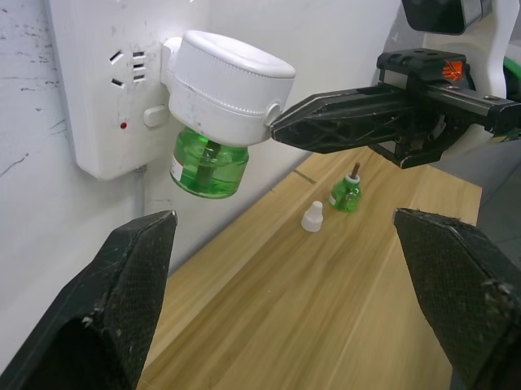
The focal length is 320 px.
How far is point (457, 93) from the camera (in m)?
0.14
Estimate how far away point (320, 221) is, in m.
0.43
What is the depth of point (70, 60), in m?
0.15
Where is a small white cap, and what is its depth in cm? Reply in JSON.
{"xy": [312, 221], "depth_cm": 43.1}
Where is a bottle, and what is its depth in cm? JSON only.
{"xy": [207, 168], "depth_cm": 17.4}
